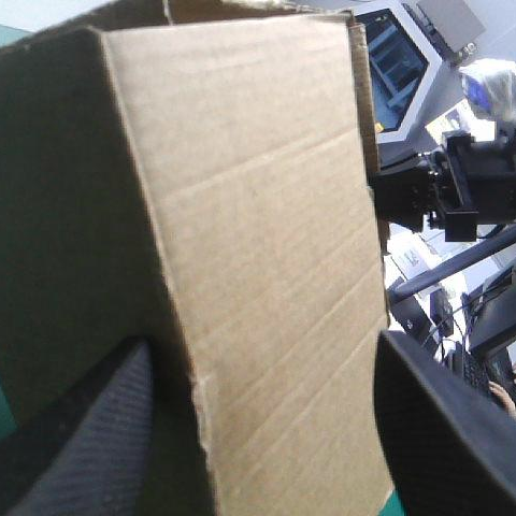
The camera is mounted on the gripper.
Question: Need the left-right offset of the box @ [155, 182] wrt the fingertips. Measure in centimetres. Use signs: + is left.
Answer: +2.3

